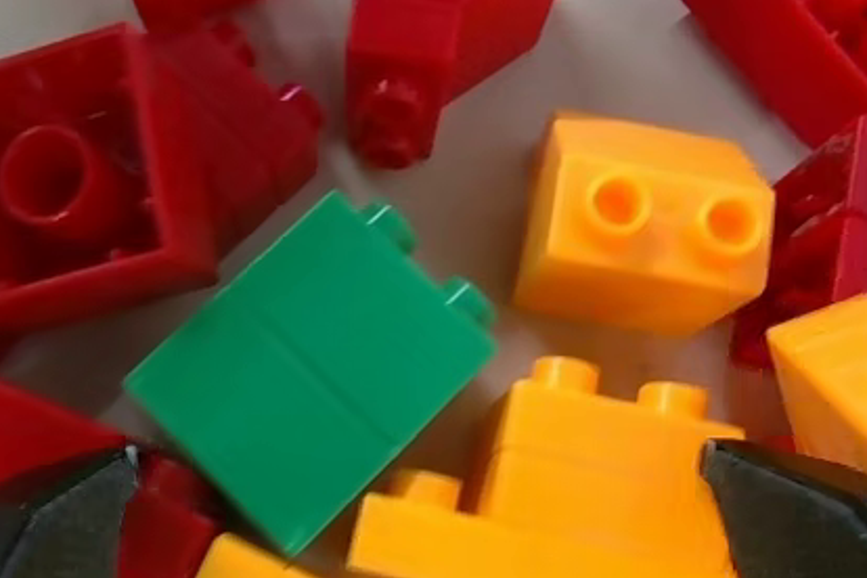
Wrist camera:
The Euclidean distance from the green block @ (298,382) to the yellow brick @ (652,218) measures 51 millimeters.
